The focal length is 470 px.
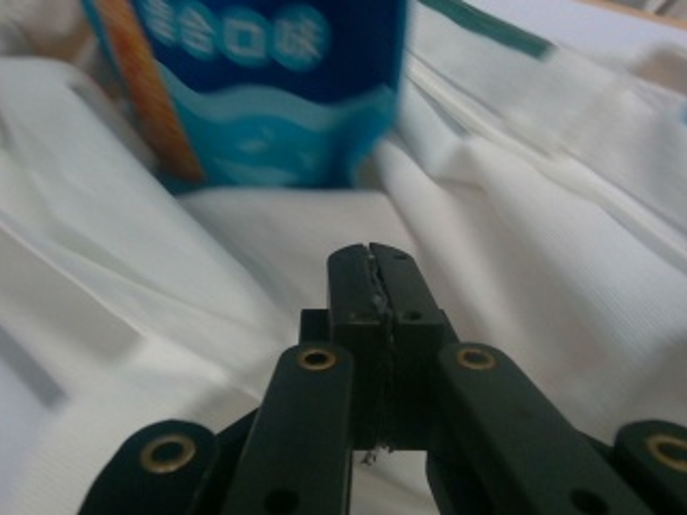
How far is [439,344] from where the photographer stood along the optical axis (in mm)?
79

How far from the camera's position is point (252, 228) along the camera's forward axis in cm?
17.3

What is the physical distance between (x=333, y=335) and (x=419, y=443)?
0.077 feet

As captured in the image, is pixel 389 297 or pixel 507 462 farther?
pixel 389 297

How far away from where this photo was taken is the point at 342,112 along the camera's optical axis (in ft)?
0.482

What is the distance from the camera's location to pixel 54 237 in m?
0.161

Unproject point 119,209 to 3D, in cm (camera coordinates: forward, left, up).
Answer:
(16.1, 7.9, 1.7)

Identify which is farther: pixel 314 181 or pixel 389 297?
pixel 314 181

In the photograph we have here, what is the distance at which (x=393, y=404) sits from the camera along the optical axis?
80 millimetres

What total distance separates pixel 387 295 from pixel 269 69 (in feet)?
0.274

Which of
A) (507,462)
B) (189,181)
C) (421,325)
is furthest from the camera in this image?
(189,181)

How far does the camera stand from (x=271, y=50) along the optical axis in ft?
0.433

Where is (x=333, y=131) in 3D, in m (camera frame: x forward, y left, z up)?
(0.153, 0.003, 0.041)

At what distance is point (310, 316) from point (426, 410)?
0.029 m

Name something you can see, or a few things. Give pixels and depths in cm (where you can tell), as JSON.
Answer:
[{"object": "white cloth", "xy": [537, 247]}, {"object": "pouch", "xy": [271, 86], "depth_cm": 14.0}]

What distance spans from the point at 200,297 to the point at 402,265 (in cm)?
8.0

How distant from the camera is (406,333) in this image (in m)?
0.079

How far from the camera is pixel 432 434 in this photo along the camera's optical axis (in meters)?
0.078
